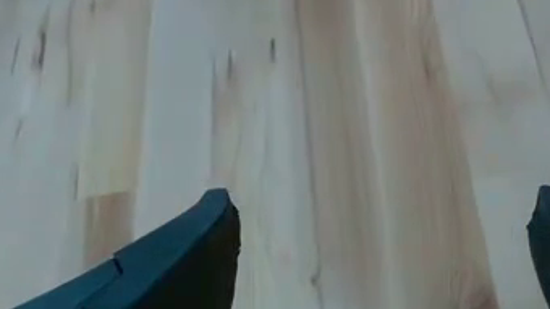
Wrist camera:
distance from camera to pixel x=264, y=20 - 314mm
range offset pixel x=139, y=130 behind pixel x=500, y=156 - 75mm
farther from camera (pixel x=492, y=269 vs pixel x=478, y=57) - pixel x=478, y=57
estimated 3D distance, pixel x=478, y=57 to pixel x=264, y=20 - 127mm
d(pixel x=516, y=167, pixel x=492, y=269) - 48mm
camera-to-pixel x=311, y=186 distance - 262mm
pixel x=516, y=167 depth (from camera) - 231mm
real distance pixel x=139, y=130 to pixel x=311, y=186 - 111mm
